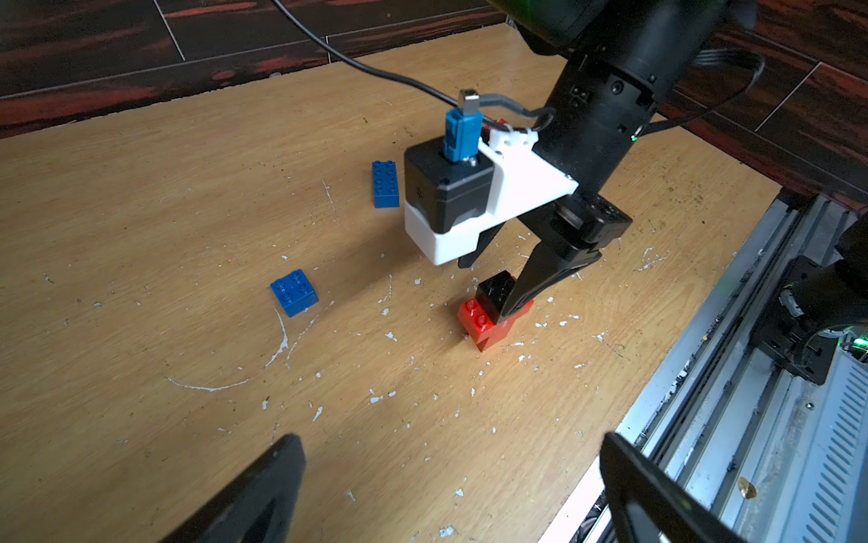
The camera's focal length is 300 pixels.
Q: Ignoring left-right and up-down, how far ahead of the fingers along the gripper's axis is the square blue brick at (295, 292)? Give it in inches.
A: About 7.7 in.
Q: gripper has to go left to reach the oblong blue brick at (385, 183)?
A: Yes.
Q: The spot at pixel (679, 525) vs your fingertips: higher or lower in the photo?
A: Lower.
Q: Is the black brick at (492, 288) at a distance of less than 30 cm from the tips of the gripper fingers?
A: Yes.
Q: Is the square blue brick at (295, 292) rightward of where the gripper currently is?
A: No.
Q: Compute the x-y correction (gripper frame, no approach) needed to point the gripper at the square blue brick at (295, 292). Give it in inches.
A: 5.7 in left / 2.4 in down.
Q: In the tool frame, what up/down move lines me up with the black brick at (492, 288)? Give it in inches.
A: 1.4 in down.
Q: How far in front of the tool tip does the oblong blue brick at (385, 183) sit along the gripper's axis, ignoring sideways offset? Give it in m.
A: About 0.334 m.
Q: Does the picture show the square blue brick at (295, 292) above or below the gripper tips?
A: Above.
